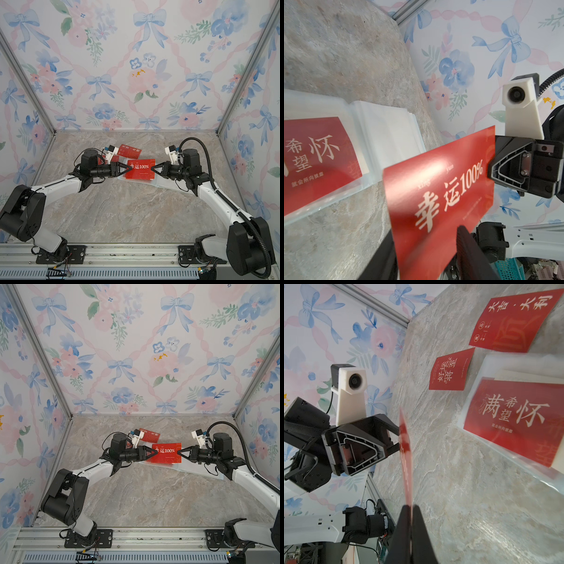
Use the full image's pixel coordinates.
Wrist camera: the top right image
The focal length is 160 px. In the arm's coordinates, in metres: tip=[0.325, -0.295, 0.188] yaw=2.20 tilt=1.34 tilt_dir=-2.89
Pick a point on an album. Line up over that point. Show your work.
Album: pixel (378, 126)
Where the gripper would land: (429, 231)
Gap right in the image ≈ 0.049 m (as if seen from straight overhead; perspective puts the point's pixel left of the landing spot)
Gap up in the image ≈ 0.200 m
Image right, in the arm's axes = (cos(yaw), sin(yaw)) = (cos(2.20), sin(2.20)) = (-0.589, 0.808)
Image up, in the arm's axes = (-sin(yaw), cos(yaw)) = (-0.808, -0.589)
Move = gap right × image right + gap up × image up = 0.049 × (-0.589, 0.808) + 0.200 × (-0.808, -0.589) = (-0.190, -0.078) m
Goal = tip + move = (0.325, -0.295) + (-0.190, -0.078) = (0.135, -0.373) m
Length of the move = √((-0.190)² + (-0.078)²) = 0.205 m
Lined up already (within 0.02 m)? 0.205 ≥ 0.02, so no
